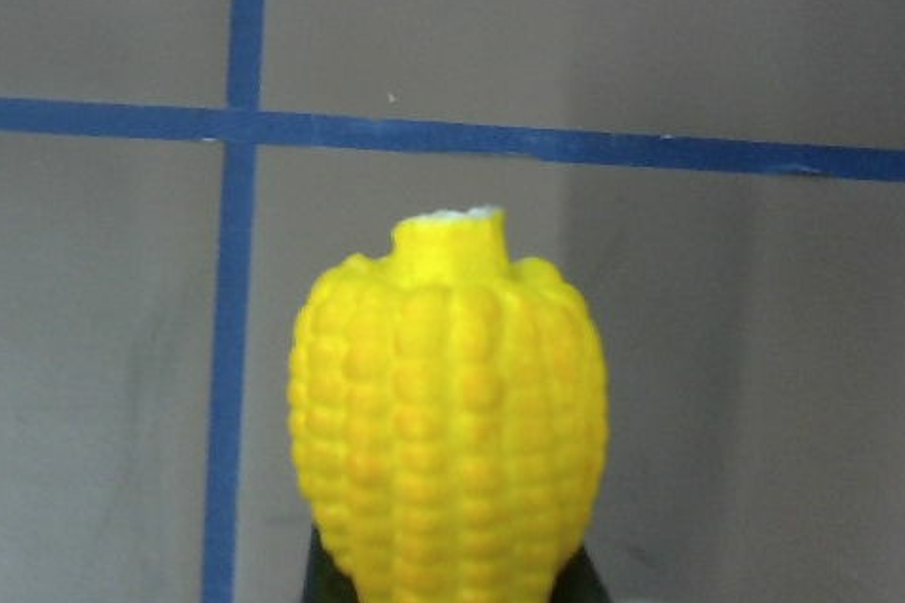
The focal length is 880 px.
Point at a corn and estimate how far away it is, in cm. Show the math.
Location: (450, 416)
Edges: (293, 455), (604, 455)
Size in the image = 604 − 293 = 311 px
Actual size ≈ 4.7 cm
Depth = focal length × actual size / size in the image = 880 × 4.7 / 311 = 13.3 cm
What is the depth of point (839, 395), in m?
0.27
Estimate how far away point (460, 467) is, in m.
0.12
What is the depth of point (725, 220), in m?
0.27
